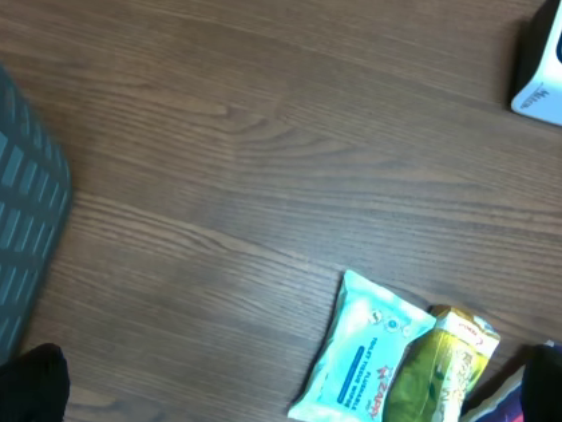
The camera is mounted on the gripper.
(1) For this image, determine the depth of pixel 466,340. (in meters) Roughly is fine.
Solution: 0.36 meters
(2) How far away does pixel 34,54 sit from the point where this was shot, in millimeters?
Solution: 432 millimeters
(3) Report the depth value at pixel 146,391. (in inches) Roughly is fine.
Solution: 15 inches
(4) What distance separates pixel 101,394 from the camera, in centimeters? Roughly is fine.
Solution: 37 centimeters
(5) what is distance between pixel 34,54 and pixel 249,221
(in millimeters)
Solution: 272 millimeters
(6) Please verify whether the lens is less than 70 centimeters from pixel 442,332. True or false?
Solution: True
